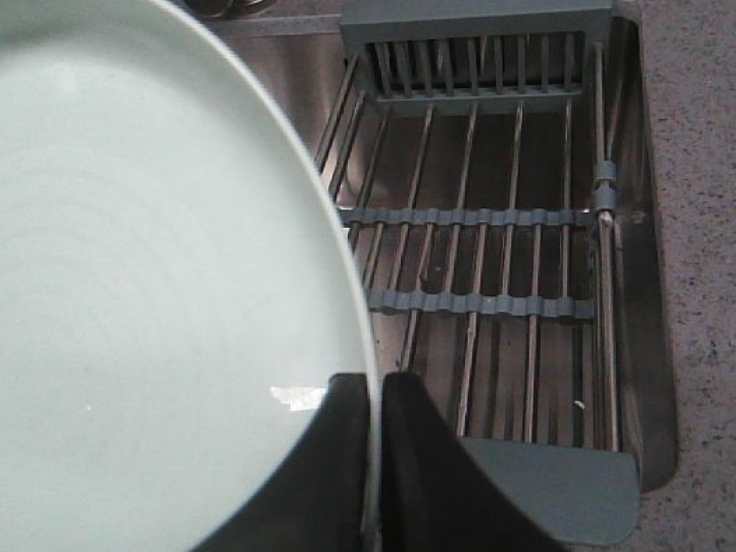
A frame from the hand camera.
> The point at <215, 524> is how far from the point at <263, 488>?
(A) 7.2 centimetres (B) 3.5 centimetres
(A)
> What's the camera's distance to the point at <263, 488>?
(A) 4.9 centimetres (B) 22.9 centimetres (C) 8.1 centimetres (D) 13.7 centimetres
(C)
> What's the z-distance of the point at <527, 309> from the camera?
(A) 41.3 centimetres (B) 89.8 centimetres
(A)
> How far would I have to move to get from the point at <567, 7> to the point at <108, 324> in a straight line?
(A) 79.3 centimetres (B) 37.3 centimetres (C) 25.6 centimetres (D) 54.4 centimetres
(B)
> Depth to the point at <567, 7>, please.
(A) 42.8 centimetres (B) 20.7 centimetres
(A)
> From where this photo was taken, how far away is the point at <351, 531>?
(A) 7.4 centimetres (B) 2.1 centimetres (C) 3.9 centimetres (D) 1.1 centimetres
(A)
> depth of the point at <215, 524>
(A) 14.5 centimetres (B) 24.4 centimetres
(A)
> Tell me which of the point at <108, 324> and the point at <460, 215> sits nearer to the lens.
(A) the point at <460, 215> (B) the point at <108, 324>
(B)
